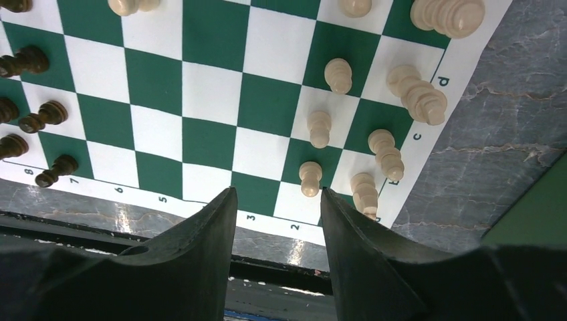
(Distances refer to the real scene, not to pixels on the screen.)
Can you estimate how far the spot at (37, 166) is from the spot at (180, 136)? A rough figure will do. 130 mm
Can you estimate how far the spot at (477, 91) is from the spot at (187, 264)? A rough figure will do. 185 mm
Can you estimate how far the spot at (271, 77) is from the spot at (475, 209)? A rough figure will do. 180 mm
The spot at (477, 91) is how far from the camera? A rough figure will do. 171 mm
